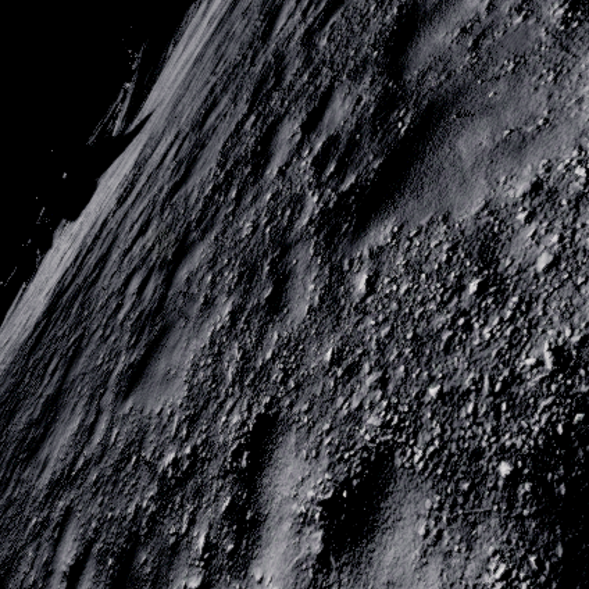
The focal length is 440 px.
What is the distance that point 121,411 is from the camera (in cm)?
577

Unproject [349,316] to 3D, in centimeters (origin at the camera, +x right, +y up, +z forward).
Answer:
(38, -15, 324)

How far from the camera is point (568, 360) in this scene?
2.07 metres

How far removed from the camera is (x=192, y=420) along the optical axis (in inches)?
169

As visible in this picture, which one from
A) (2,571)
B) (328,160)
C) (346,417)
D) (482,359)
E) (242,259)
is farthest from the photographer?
(2,571)

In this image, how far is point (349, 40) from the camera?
17.3 feet

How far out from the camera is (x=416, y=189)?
10.8ft

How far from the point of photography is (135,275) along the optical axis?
8019 mm

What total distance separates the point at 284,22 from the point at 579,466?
8.24 m

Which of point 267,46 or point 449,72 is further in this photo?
point 267,46

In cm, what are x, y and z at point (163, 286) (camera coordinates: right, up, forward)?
(-203, 12, 662)

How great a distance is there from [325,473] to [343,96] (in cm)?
379

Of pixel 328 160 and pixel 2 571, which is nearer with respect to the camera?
pixel 328 160

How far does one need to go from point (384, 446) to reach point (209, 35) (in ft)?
57.0

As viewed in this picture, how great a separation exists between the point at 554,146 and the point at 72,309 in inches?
449

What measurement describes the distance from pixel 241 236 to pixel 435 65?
8.61ft

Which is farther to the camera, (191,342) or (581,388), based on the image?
(191,342)

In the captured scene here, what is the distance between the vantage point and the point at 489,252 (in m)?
2.61

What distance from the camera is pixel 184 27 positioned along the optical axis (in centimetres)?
2956

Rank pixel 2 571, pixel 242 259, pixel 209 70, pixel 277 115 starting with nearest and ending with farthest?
pixel 242 259 < pixel 277 115 < pixel 2 571 < pixel 209 70

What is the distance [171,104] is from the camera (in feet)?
48.3

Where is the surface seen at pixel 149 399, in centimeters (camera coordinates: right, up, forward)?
(-177, -126, 526)

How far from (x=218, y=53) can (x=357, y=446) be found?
38.8 feet
